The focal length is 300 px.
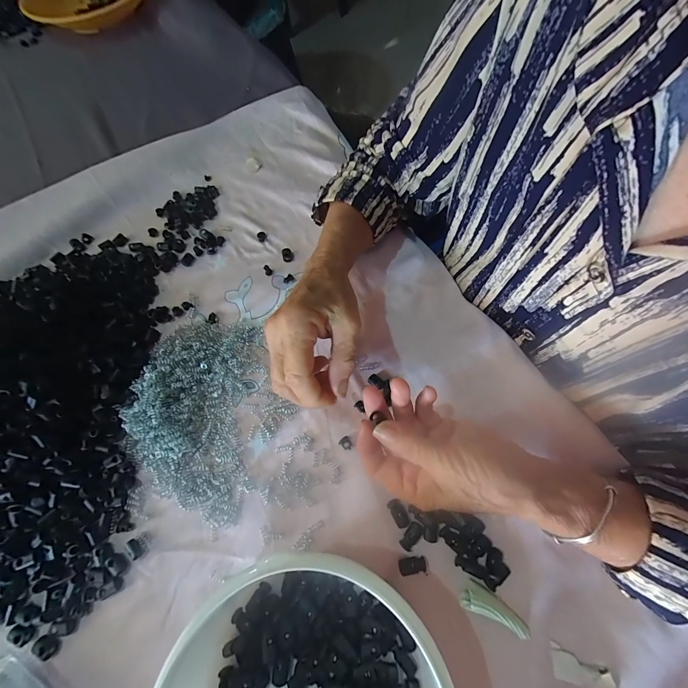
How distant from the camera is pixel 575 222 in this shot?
183 mm

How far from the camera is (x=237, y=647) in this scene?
20.8 cm

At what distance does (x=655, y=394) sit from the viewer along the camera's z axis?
20.3 centimetres

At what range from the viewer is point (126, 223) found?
37.3cm

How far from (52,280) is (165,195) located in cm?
16.4

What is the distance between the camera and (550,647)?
205 millimetres

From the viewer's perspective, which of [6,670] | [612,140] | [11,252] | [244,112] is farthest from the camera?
[244,112]

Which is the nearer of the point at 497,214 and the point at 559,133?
the point at 559,133

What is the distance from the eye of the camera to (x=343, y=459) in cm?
26.3

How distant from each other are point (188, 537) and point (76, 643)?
3.92 inches

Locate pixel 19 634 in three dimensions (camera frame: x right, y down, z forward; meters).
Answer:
(-0.246, 0.220, 0.223)

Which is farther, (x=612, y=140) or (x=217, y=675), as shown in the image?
(x=217, y=675)

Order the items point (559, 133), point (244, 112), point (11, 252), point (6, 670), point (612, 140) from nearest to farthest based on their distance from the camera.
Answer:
point (612, 140), point (559, 133), point (6, 670), point (11, 252), point (244, 112)

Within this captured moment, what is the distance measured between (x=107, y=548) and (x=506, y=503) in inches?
12.41

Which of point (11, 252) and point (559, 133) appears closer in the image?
point (559, 133)

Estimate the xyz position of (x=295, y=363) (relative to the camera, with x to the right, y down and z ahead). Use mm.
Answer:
(-33, 13, 200)

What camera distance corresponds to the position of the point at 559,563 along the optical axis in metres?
0.228

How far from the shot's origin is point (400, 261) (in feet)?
1.105

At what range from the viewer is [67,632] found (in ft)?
0.738

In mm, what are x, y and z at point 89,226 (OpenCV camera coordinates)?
(-312, -145, 363)

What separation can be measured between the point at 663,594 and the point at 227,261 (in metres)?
0.451

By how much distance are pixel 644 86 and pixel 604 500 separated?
0.235m

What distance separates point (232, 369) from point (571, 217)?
11.63 inches
